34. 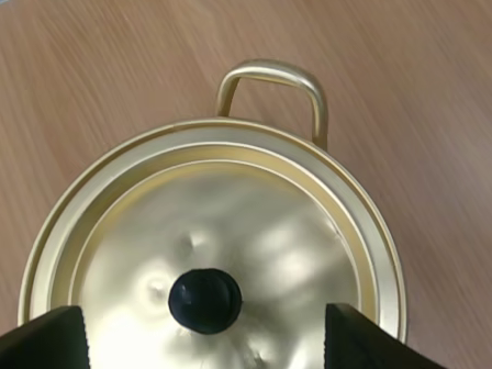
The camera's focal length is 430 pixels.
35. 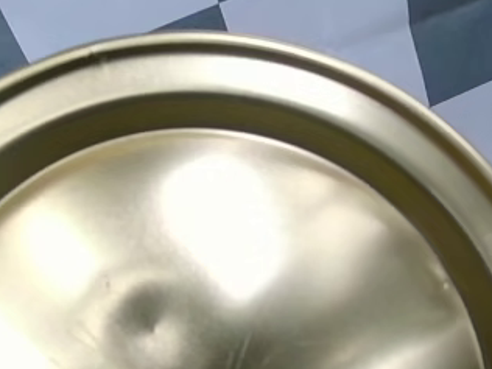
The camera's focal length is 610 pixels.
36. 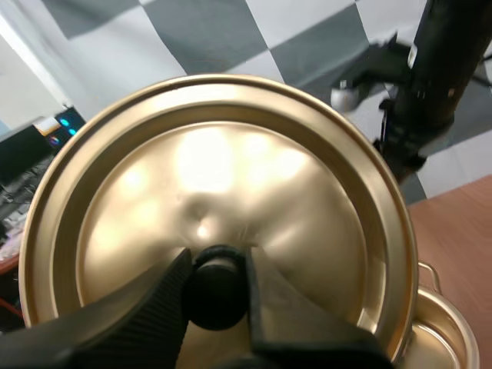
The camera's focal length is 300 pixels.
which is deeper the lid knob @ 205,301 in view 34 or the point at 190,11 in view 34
The point at 190,11 in view 34.

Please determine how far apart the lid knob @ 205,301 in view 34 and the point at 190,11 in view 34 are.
About 0.24m.

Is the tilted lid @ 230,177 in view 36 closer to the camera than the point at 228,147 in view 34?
Yes.

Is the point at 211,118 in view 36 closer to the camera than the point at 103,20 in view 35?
Yes.

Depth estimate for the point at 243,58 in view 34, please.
About 0.31m.

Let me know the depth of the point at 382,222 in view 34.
About 0.19m.

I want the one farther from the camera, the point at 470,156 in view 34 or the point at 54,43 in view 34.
The point at 54,43 in view 34.

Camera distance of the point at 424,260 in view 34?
About 0.25m.

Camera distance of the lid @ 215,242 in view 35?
About 0.15m.

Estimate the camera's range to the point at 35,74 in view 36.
About 3.78m.

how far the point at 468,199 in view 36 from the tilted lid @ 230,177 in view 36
About 0.57m.

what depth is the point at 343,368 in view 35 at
About 0.14m.

